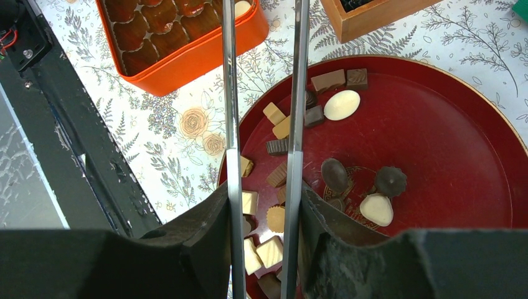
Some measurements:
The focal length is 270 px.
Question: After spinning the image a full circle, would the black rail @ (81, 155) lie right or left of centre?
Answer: Left.

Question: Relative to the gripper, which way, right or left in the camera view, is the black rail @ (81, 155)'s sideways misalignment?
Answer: Left.

